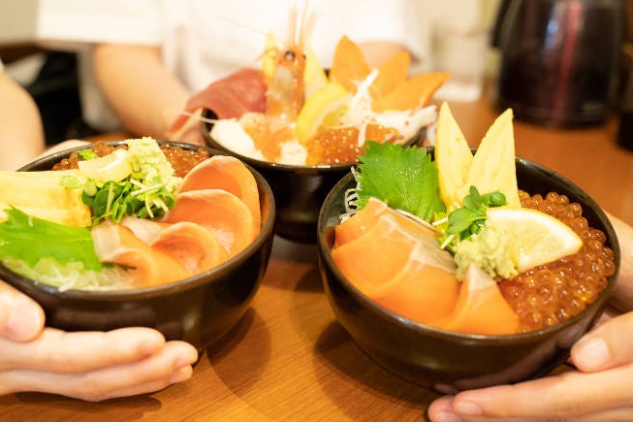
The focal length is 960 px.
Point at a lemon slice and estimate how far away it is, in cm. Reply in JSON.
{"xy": [534, 236], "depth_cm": 45.5}
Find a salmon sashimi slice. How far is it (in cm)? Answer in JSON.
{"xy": [400, 271], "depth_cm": 44.5}
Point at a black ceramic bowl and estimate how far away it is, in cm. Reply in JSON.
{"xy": [452, 347], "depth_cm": 41.4}
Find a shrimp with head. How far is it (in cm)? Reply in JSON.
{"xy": [283, 90], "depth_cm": 61.9}
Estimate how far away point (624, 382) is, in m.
0.438
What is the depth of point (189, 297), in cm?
43.0
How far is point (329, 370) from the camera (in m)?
0.489
